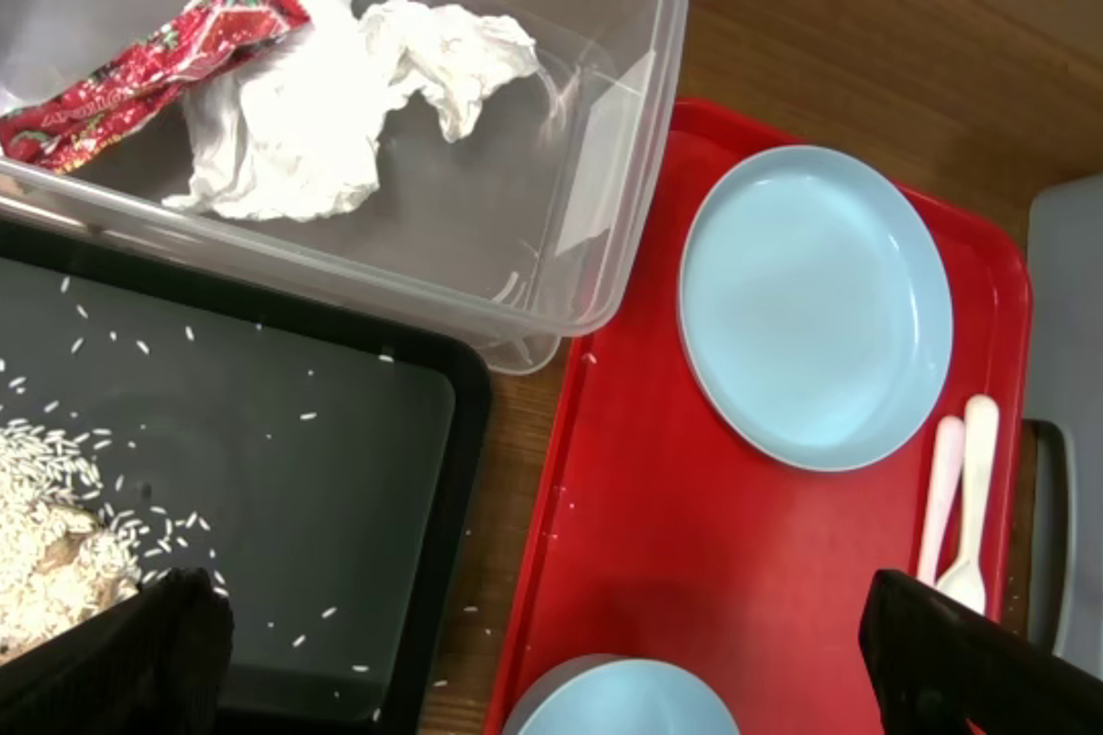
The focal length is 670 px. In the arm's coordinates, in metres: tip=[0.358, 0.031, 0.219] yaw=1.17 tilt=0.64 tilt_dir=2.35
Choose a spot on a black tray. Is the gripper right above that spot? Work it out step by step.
Black tray: at (329, 501)
Going straight down, the gripper lands at: (410, 498)
Gap right in the picture ≈ -0.036 m
Gap up in the picture ≈ -0.001 m
Picture right, in the arm's axes = (cos(yaw), sin(yaw)) = (cos(1.17), sin(1.17)) = (0.390, 0.921)
Picture up, in the arm's axes = (-sin(yaw), cos(yaw)) = (-0.921, 0.390)
Move = gap right * picture right + gap up * picture up = -0.036 * (0.390, 0.921) + (-0.001) * (-0.921, 0.390) = (-0.013, -0.034) m
Target = tip + move = (0.358, 0.031) + (-0.013, -0.034) = (0.345, -0.003) m
Distance to move = sqrt((-0.013)^2 + (-0.034)^2) = 0.036 m
Lined up (within 0.02 m)? 0.036 >= 0.02, so no
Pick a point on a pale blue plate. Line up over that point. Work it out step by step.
Pale blue plate: at (816, 309)
Going straight down, the gripper lands at: (410, 498)
Gap right in the picture ≈ 0.231 m
Gap up in the picture ≈ 0.108 m
Picture right, in the arm's axes = (cos(yaw), sin(yaw)) = (cos(1.17), sin(1.17)) = (0.390, 0.921)
Picture up, in the arm's axes = (-sin(yaw), cos(yaw)) = (-0.921, 0.390)
Move = gap right * picture right + gap up * picture up = 0.231 * (0.390, 0.921) + 0.108 * (-0.921, 0.390) = (-0.009, 0.255) m
Target = tip + move = (0.358, 0.031) + (-0.009, 0.255) = (0.349, 0.286) m
Distance to move = sqrt((-0.009)^2 + 0.255^2) = 0.255 m
Lined up before the move (within 0.02 m)? 0.255 >= 0.02, so no
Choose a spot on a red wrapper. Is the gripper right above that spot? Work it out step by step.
Red wrapper: at (52, 133)
Going straight down, the gripper lands at: (410, 498)
Gap right in the picture ≈ -0.150 m
Gap up in the picture ≈ 0.147 m
Picture right, in the arm's axes = (cos(yaw), sin(yaw)) = (cos(1.17), sin(1.17)) = (0.390, 0.921)
Picture up, in the arm's axes = (-sin(yaw), cos(yaw)) = (-0.921, 0.390)
Move = gap right * picture right + gap up * picture up = -0.150 * (0.390, 0.921) + 0.147 * (-0.921, 0.390) = (-0.194, -0.081) m
Target = tip + move = (0.358, 0.031) + (-0.194, -0.081) = (0.164, -0.050) m
Distance to move = sqrt((-0.194)^2 + (-0.081)^2) = 0.210 m
Lined up (within 0.02 m)? 0.210 >= 0.02, so no
